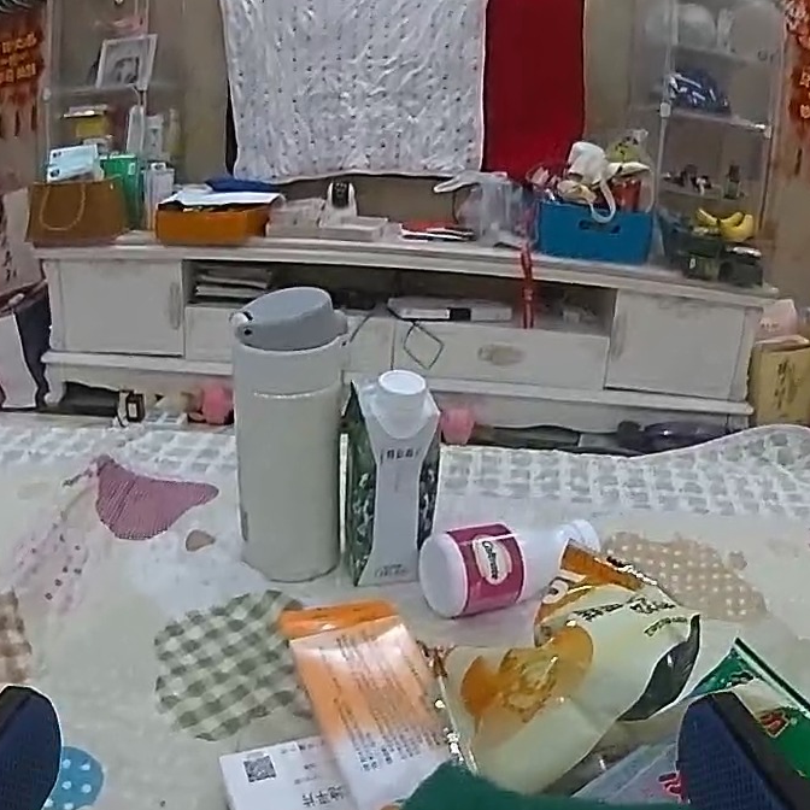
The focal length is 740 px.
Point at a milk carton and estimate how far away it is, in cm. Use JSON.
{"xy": [388, 482], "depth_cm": 41.1}
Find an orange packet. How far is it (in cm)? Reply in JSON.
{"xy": [362, 693], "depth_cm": 30.1}
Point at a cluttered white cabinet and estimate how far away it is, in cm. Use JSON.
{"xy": [404, 326], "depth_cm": 177.2}
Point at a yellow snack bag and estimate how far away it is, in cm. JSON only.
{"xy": [573, 675], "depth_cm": 24.6}
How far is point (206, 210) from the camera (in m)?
1.63
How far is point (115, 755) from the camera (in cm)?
30.8
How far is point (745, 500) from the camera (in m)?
0.55
